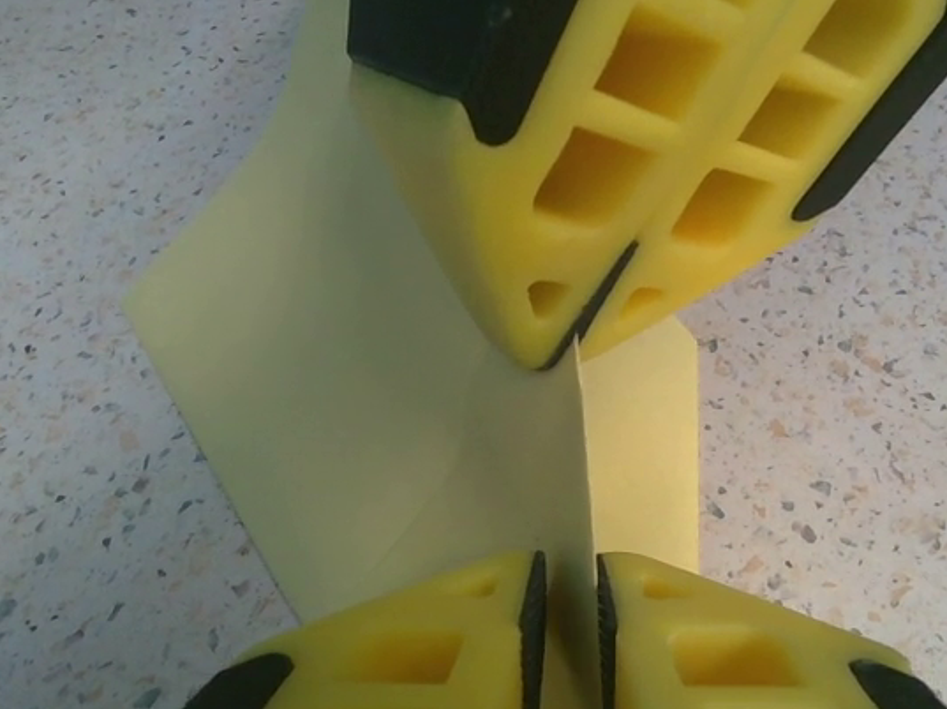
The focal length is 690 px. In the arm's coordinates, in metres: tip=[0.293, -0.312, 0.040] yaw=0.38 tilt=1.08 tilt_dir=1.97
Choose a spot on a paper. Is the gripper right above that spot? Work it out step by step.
Paper: pixel (385, 454)
Spot straight below the gripper: (568, 591)
Error right in the image ~ -0.037 m
Error up in the image ~ 0.032 m
Image right, in the arm's axes = (cos(yaw), sin(yaw)) = (cos(0.38), sin(0.38)) = (0.929, 0.371)
Image up, in the arm's axes = (-sin(yaw), cos(yaw)) = (-0.371, 0.929)
Move = error right * image right + error up * image up = -0.037 * (0.929, 0.371) + 0.032 * (-0.371, 0.929) = (-0.046, 0.016) m
Goal = tip + move = (0.293, -0.312) + (-0.046, 0.016) = (0.247, -0.296) m
Length of the move = sqrt((-0.046)**2 + 0.016**2) = 0.049 m
Lined up (within 0.02 m)? 0.049 >= 0.02, so no
